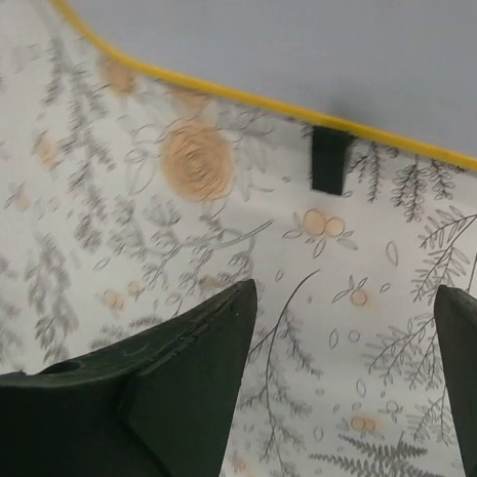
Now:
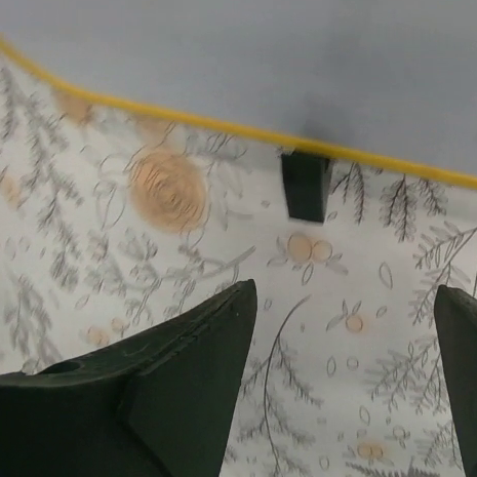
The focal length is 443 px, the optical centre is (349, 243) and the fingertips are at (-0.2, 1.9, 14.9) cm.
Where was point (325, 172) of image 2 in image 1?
[347, 153]
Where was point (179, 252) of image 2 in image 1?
[200, 221]
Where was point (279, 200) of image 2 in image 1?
[299, 177]
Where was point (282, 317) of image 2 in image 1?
[292, 288]
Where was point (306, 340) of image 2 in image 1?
[312, 311]
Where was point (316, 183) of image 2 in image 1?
[339, 163]
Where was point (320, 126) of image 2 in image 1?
[345, 109]
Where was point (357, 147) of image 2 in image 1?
[378, 126]
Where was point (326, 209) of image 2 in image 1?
[343, 188]
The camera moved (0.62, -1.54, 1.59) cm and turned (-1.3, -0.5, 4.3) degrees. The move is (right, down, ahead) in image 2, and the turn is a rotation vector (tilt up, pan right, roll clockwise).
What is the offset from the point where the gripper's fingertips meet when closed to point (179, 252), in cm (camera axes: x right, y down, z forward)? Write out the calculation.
In image 1: (200, 221)
Lens distortion: small
With the camera's turn undone = (200, 221) rotated by (1.3, 0.5, -4.3) degrees = (203, 222)
Disparity in y = 222 - 252 = -30 px
Pixels from centre = 222 - 243 = -21 px
Depth = (focal length · move down - pixels from centre · move ahead) / disparity = (443 · (-1.54) - (-21) · 1.59) / (-30) = (-682.22 - (-33.39)) / (-30) = -648.83 / (-30) = 21.6 cm
Right of the camera = (x - centre x) · depth / focal length = (179 - 349) · 21.6 / 443 = -8.3 cm
Down from the camera = (y - centre y) · depth / focal length = (252 - 243) · 21.6 / 443 = 0.4 cm
Offset = (right, down, depth) - fingertips = (-8.3, 0.4, 21.6) - (-0.2, 1.9, 14.9) = (-8.1, -1.5, 6.7) cm
Is that point where the fingertips would close? no
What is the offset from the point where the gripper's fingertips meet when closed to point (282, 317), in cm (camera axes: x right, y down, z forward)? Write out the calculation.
In image 1: (292, 288)
Lens distortion: small
With the camera's turn undone = (292, 288) rotated by (1.3, 0.5, -4.3) degrees = (299, 282)
Disparity in y = 282 - 317 = -35 px
Pixels from centre = 282 - 243 = 39 px
Depth = (focal length · move down - pixels from centre · move ahead) / disparity = (443 · (-1.54) - 39 · 1.59) / (-35) = (-682.22 - 62.01) / (-35) = -744.23 / (-35) = 21.3 cm
Right of the camera = (x - centre x) · depth / focal length = (282 - 349) · 21.3 / 443 = -3.2 cm
Down from the camera = (y - centre y) · depth / focal length = (317 - 243) · 21.3 / 443 = 3.6 cm
Offset = (right, down, depth) - fingertips = (-3.2, 3.6, 21.3) - (-0.2, 1.9, 14.9) = (-3.0, 1.7, 6.4) cm
Is that point where the fingertips would close? no
